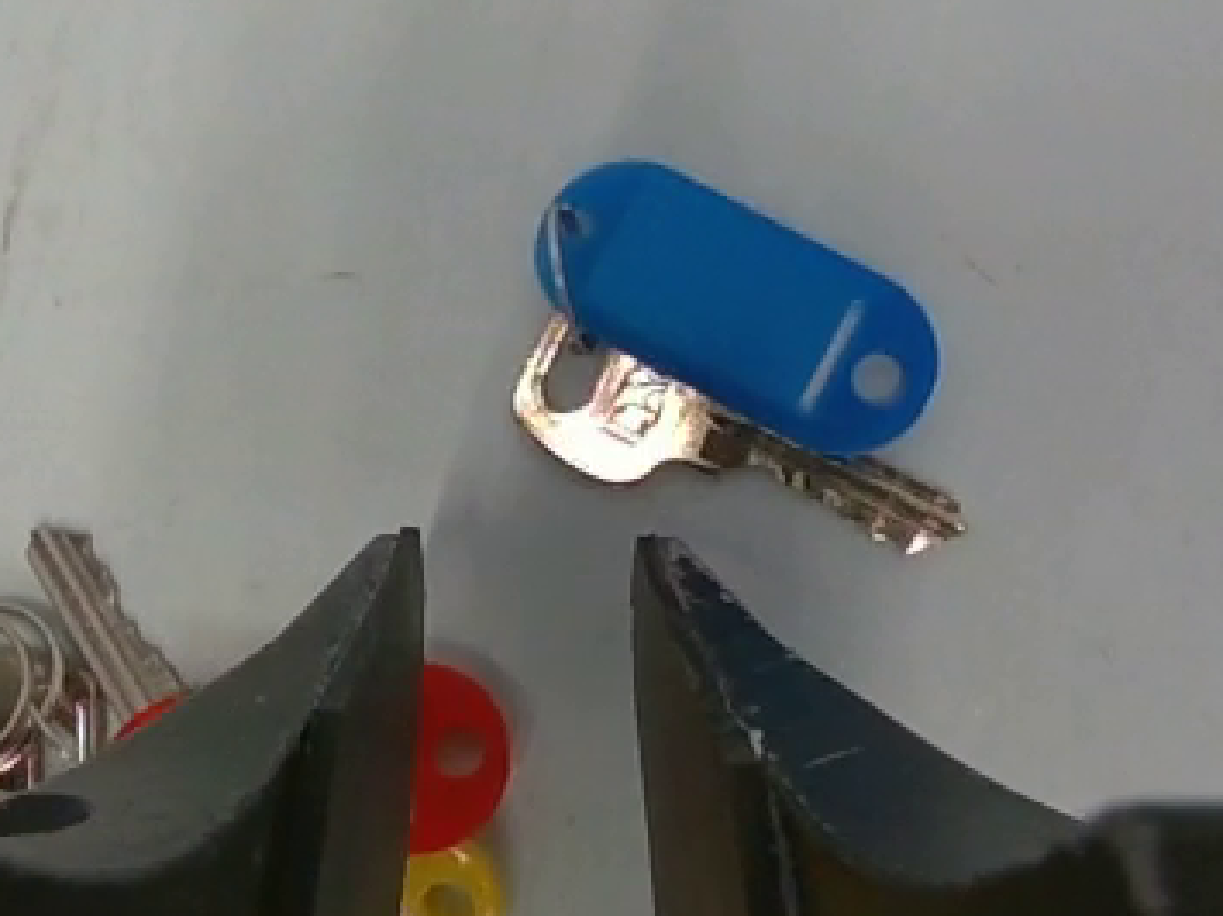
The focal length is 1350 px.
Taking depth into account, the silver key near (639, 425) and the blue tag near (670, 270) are 19 mm apart.
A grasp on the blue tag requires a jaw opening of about 21 mm.
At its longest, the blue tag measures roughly 49 mm.
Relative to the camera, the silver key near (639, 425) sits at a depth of 159 mm.
